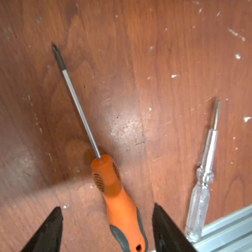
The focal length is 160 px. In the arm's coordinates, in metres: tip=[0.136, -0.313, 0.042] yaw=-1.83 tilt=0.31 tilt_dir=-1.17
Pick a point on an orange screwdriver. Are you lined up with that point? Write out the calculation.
Orange screwdriver: at (107, 179)
Spot straight below the gripper: (100, 188)
Error right in the picture ≈ 0.005 m
Error up in the picture ≈ 0.007 m
Picture right, in the arm's axes = (cos(yaw), sin(yaw)) = (cos(-1.83), sin(-1.83)) = (-0.256, -0.967)
Picture up, in the arm's axes = (-sin(yaw), cos(yaw)) = (0.967, -0.256)
Move = error right × picture right + error up × picture up = 0.005 × (-0.256, -0.967) + 0.007 × (0.967, -0.256) = (0.005, -0.007) m
New position = tip + move = (0.136, -0.313) + (0.005, -0.007) = (0.141, -0.320) m
Distance to move = √(0.005² + (-0.007)²) = 0.009 m
Lined up (within 0.02 m)? 0.009 < 0.02, so yes
